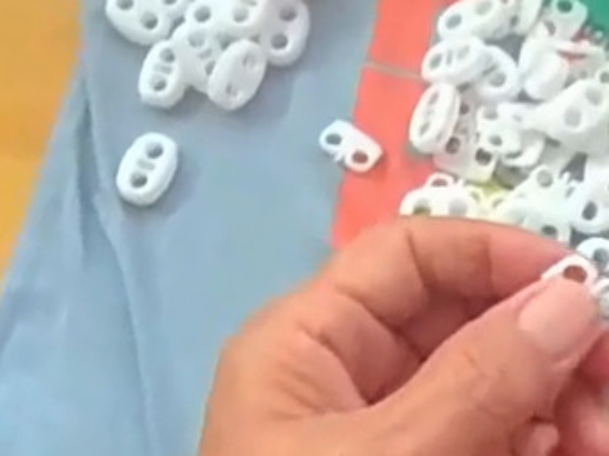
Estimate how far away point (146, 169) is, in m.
0.342
